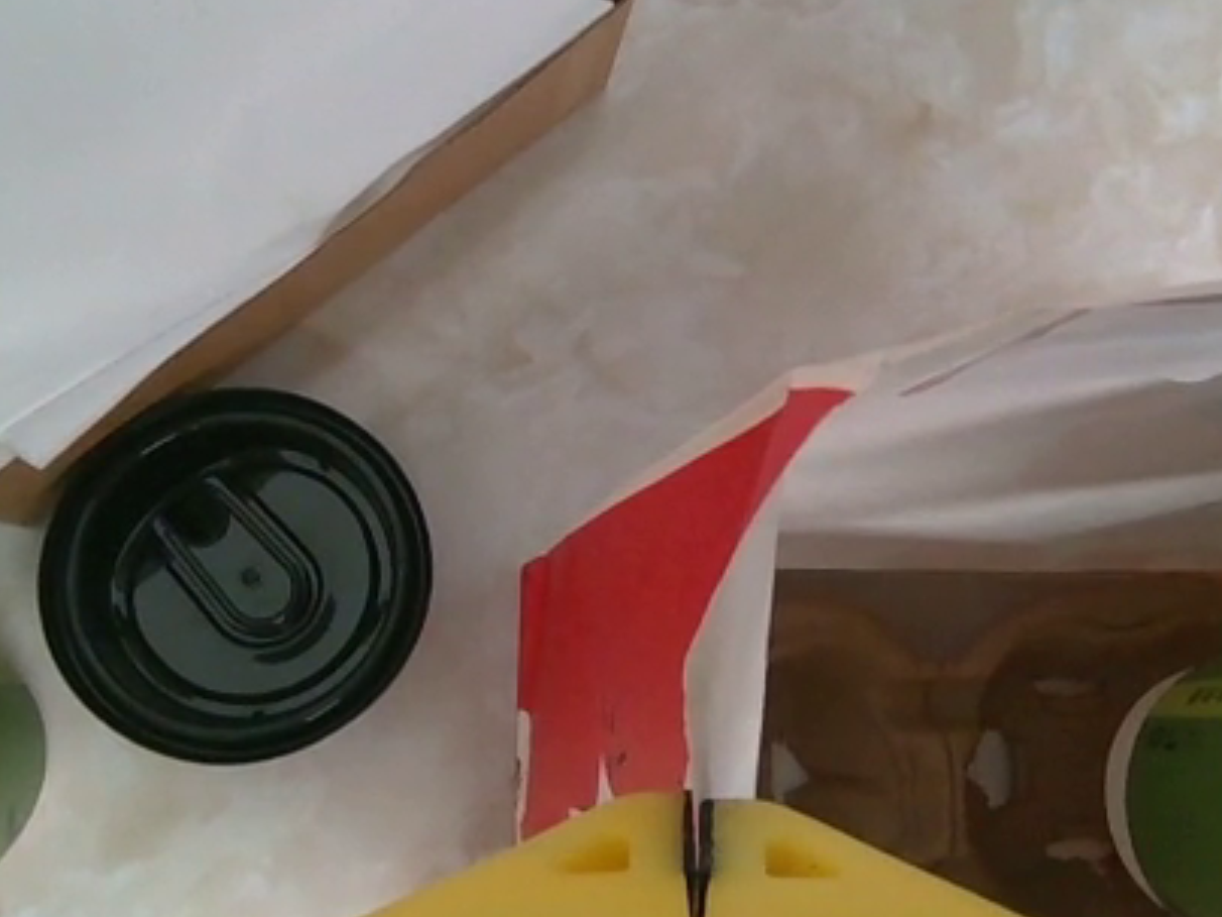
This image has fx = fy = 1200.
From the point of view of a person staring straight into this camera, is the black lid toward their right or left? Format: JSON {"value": "right"}
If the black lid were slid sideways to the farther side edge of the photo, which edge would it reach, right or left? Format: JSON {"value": "right"}
